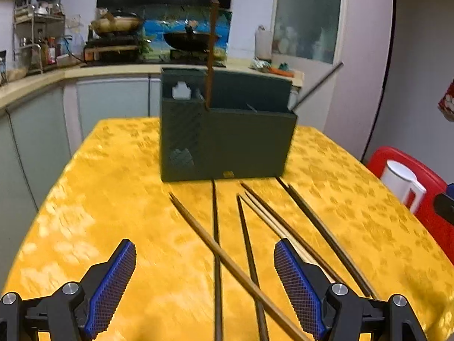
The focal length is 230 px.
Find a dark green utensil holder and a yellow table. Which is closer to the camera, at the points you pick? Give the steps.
Dark green utensil holder: pixel (226, 132), depth ≈ 31.7 cm
Yellow table: pixel (114, 221), depth ≈ 26.8 cm
Compare the depths: 26.8 < 31.7
Answer: yellow table
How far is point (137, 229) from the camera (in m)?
0.261
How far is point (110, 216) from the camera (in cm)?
27.5
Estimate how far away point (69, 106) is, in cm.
96.5
